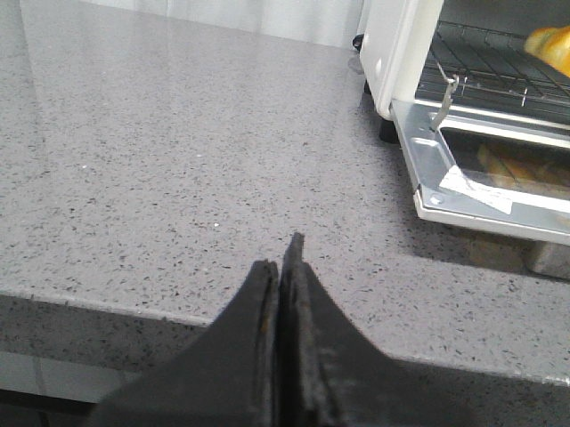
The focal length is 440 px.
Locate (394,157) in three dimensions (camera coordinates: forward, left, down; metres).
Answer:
(0.366, -0.091, -0.031)

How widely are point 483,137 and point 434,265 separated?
164mm

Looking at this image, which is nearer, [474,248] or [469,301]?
[469,301]

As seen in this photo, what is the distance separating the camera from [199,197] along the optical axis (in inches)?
10.47

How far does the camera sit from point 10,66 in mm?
419

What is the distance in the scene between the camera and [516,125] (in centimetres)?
35.1

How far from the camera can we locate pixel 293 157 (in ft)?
1.105

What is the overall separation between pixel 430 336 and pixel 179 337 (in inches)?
4.31

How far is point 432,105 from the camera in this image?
363 mm

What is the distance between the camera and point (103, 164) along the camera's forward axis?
28.5 cm

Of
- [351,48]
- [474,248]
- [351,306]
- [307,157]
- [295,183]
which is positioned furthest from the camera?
[351,48]

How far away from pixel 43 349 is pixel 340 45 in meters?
0.665

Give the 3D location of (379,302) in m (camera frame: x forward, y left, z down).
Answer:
(0.210, -0.045, 0.052)

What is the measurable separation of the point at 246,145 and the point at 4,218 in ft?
0.559

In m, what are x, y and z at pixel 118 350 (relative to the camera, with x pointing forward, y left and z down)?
(0.190, 0.072, 0.068)

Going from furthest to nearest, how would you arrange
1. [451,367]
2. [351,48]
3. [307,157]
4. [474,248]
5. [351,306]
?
[351,48] → [307,157] → [474,248] → [351,306] → [451,367]

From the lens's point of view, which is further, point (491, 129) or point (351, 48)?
point (351, 48)

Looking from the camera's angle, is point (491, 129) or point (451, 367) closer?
point (451, 367)

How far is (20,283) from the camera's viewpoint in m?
0.188

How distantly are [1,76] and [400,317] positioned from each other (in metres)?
0.392

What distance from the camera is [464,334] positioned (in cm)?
20.0

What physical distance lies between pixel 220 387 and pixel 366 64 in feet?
1.485

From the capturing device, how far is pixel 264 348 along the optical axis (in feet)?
0.261
